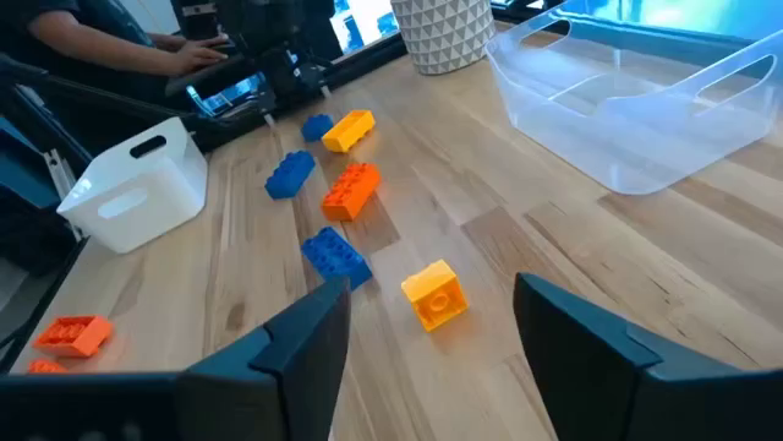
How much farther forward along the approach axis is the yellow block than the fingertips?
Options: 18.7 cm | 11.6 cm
11.6 cm
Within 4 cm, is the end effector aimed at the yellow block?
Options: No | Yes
No
